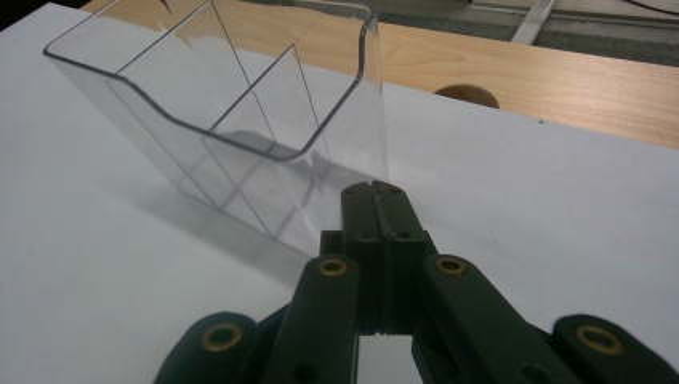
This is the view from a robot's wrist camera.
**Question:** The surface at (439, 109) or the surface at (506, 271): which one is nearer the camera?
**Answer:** The surface at (506, 271)

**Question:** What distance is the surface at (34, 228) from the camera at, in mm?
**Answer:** Around 225 millimetres

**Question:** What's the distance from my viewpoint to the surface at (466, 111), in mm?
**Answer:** Around 218 millimetres

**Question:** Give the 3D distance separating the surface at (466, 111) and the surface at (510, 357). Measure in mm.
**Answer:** Around 193 millimetres

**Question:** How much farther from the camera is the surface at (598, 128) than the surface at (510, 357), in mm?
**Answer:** Around 168 millimetres

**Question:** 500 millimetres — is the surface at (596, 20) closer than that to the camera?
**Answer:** No

